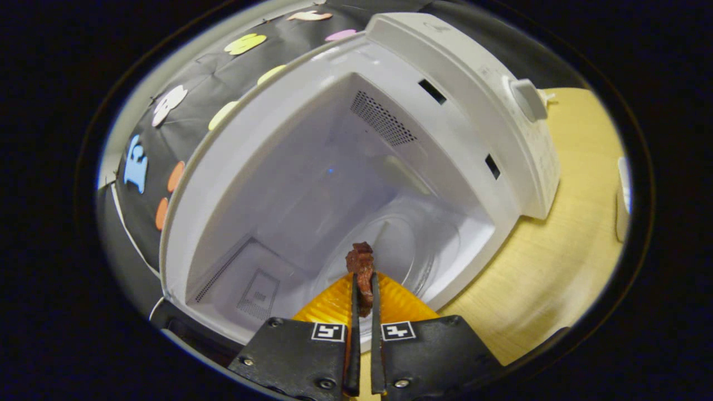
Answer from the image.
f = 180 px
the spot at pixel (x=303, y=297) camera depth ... 26.4 centimetres.
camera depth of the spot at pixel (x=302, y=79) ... 7.2 centimetres.
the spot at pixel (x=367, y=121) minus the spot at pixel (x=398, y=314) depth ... 5.8 centimetres.
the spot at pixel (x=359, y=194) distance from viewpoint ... 34.5 centimetres.
